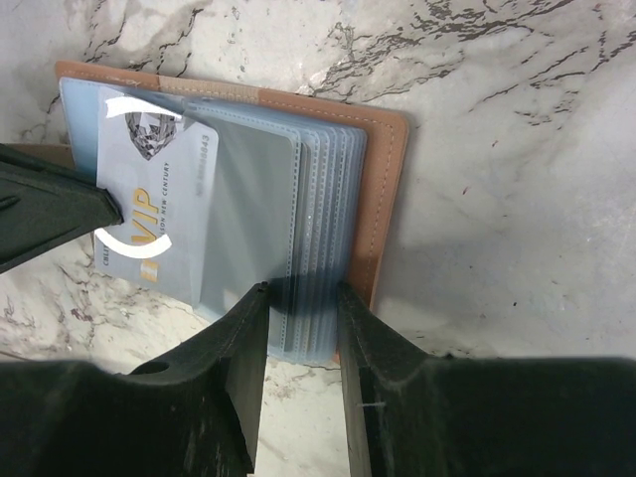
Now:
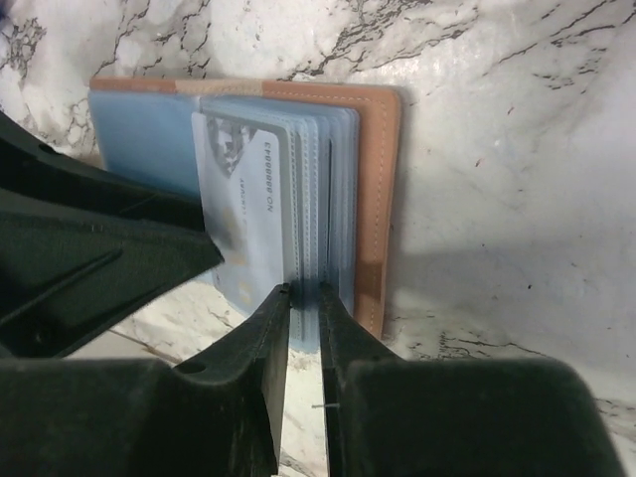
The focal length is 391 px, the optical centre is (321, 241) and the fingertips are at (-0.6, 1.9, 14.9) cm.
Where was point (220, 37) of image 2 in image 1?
[201, 66]
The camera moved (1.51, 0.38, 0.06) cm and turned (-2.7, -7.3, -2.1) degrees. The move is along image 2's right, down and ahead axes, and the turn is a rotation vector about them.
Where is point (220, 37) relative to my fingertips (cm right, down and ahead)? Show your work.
Same point in image 1: (201, 66)
Lens distortion: small
Corrected for the turn = (201, 66) rotated by (2.7, 7.3, 2.1) degrees = (258, 46)
Disparity in x = 258 - 220 = 38 px
Pixels from centre = 258 - 321 = -63 px
Depth = (focal length * move right - pixels from centre * move ahead) / disparity = (391 * 1.51 - (-63) * 0.06) / 38 = (590.41 - (-3.78)) / 38 = 594.19 / 38 = 15.6 cm
Right of the camera = (x - centre x) * depth / focal length = (220 - 321) * 15.6 / 391 = -4.0 cm
Down from the camera = (y - centre y) * depth / focal length = (37 - 241) * 15.6 / 391 = -8.1 cm
Offset = (right, down, depth) - fingertips = (-4.0, -8.1, 15.6) - (-0.6, 1.9, 14.9) = (-3.4, -10.0, 0.7) cm
Would the fingertips close on that exact spot? no
